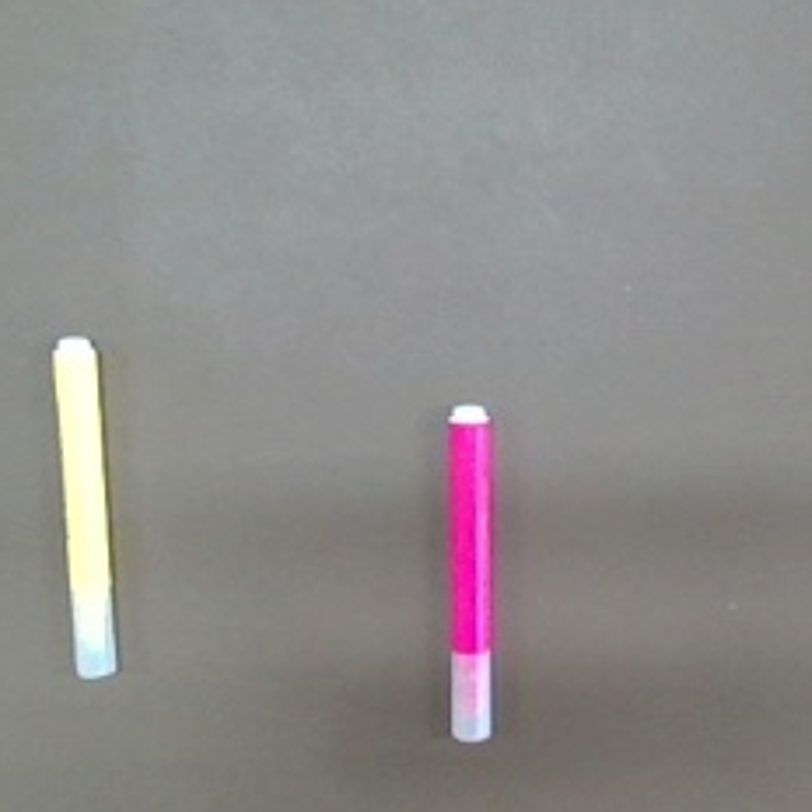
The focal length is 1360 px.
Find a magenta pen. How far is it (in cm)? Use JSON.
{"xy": [474, 572], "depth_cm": 52.8}
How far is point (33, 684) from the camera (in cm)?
54.1
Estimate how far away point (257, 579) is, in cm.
53.8
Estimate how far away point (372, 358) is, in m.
0.528
